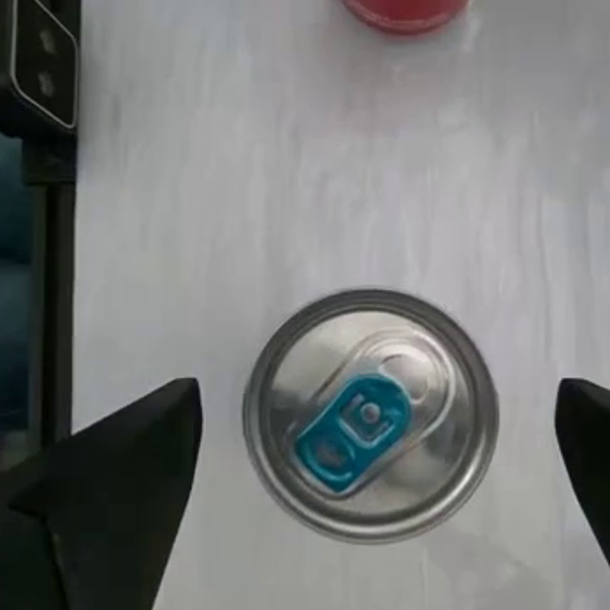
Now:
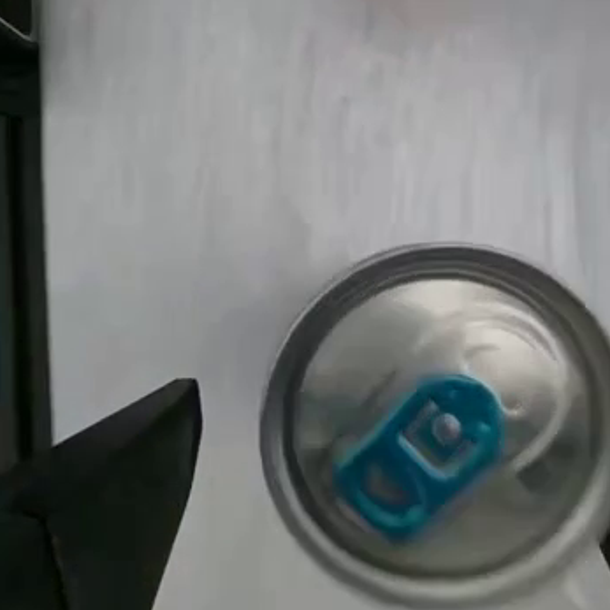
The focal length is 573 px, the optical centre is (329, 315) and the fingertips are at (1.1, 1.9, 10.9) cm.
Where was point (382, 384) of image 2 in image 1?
[325, 383]
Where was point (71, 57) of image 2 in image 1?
[102, 139]
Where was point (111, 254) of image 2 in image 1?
[130, 300]
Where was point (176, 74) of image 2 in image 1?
[188, 153]
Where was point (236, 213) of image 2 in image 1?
[235, 266]
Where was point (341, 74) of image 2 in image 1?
[321, 153]
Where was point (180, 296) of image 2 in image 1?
[186, 334]
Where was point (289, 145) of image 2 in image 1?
[279, 210]
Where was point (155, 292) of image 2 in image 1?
[166, 332]
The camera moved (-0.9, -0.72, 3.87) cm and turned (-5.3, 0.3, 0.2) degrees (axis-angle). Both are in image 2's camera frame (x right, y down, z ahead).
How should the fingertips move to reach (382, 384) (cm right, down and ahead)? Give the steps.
In image 1: (325, 383)
Lens distortion: small
Without the rotation = (325, 383) rotated by (5.3, -0.3, -0.2) degrees = (322, 330)
Parallax in x = 322 − 382 = -60 px
Pixels from centre = 322 − 329 = -7 px
Depth = (focal length × move right − pixels from centre × move ahead) ÷ parallax = (573 × (-0.9) − (-7) × 3.87) ÷ (-60) = (-515.7 − (-27.09)) ÷ (-60) = -488.61 ÷ (-60) = 8.1 cm
Right of the camera = (x − centre x) × depth ÷ focal length = (382 − 329) × 8.1 ÷ 573 = 0.7 cm
Down from the camera = (y − centre y) × depth ÷ focal length = (384 − 315) × 8.1 ÷ 573 = 1.0 cm
Offset = (right, down, depth) − fingertips = (0.7, 1.0, 8.1) − (1.1, 1.9, 10.9) = (-0.4, -0.9, -2.8) cm
Between the fingers? maybe
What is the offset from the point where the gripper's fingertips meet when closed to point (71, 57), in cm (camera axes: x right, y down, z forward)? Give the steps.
In image 1: (102, 139)
Lens distortion: small, but there's too little parallax to triangulate reliably
Estimated depth ≈ 21.3 cm
Right of the camera ≈ -9.7 cm
Down from the camera ≈ -9.7 cm
Offset = (right, down, depth) − fingertips = (-9.7, -9.7, 21.3) − (1.1, 1.9, 10.9) = (-10.8, -11.6, 10.4) cm
Between the fingers? no
